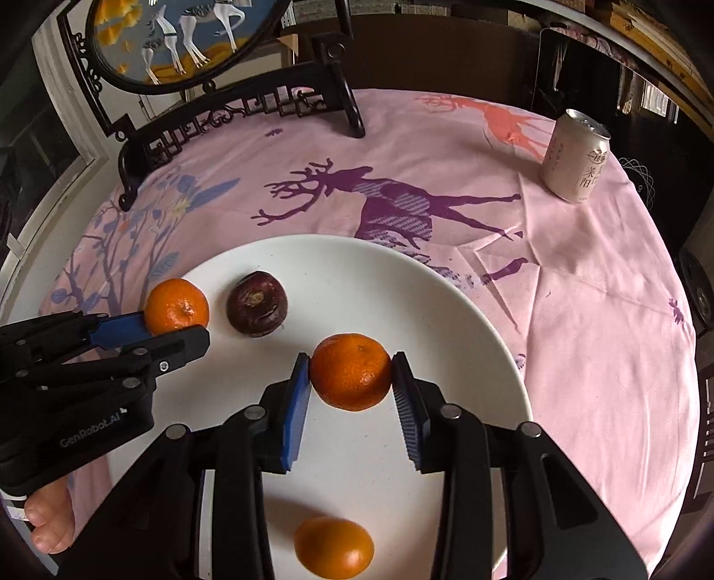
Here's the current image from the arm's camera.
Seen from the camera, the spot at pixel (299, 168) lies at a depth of 265 millimetres.
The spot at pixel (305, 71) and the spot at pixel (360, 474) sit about 417 millimetres from each other.
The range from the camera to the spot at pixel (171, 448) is 54 millimetres.
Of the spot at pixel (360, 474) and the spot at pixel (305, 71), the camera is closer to the spot at pixel (360, 474).
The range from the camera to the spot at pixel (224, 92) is 269 millimetres.
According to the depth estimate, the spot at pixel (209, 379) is 156 millimetres from the camera.
